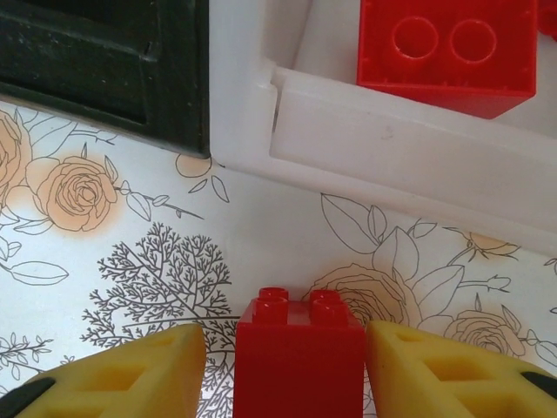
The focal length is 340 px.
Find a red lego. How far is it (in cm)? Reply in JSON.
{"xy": [300, 350], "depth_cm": 8.2}
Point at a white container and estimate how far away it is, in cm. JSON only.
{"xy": [292, 121], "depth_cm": 7.8}
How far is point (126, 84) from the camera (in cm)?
8.1
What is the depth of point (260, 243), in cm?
11.6
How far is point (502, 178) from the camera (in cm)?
7.7
